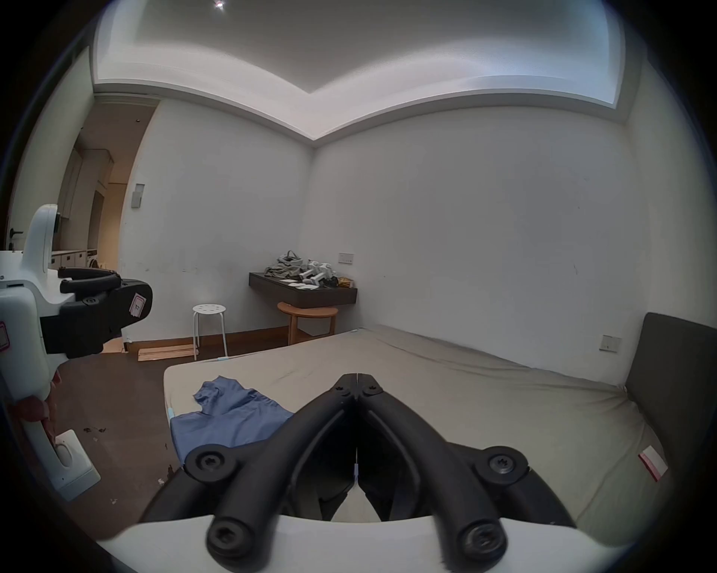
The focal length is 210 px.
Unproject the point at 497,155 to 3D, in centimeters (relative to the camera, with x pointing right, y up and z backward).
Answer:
(96.4, 91.8, -107.7)

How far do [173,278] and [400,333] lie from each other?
1979mm

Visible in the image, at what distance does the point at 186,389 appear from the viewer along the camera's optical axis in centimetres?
51.3

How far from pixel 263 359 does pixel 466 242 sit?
4.516 feet

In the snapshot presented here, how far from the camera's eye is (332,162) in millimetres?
2063

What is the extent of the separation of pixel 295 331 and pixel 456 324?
108.7cm

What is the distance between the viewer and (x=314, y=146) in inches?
86.96

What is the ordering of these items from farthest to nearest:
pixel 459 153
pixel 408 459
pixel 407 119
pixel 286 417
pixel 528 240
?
pixel 407 119, pixel 459 153, pixel 528 240, pixel 286 417, pixel 408 459

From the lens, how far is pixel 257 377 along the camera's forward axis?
0.714 m

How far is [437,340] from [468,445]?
37.80 inches

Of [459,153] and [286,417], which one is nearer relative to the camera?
[286,417]

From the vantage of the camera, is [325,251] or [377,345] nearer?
[377,345]

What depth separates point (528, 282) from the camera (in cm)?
102.6

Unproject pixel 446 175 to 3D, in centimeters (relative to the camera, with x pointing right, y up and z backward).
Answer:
(64.3, 81.5, -133.5)

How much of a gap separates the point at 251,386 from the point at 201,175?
1896mm

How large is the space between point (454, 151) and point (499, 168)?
1.224 ft

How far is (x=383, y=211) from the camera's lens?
168.4 centimetres

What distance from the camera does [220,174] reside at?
1.554 metres

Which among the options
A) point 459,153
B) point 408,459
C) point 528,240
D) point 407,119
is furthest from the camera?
point 407,119

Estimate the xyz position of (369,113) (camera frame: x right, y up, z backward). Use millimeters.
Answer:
(107, 1684, -1608)

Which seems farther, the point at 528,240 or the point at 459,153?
the point at 459,153

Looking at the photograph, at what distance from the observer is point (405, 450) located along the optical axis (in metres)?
0.054

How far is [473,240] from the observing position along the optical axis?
1.249 m
